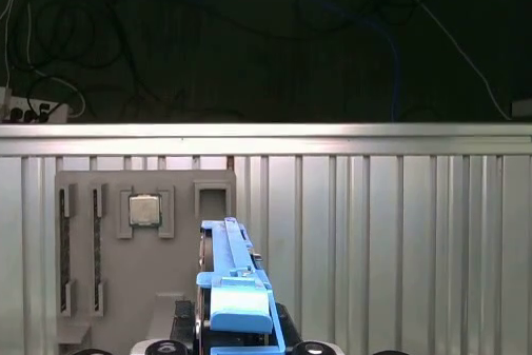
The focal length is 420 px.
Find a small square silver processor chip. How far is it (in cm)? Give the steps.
Position in the image: (144, 205)
Edge pixels: (130, 210), (160, 210)
Apparent size = 160 − 130 = 30 px
Real size ≈ 3.4 cm
Distance = focal length × real size ÷ apparent size = 420 × 3.4 ÷ 30 = 47.6 cm
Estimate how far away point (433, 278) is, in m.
0.492
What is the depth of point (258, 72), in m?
1.329
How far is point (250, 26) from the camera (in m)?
1.325
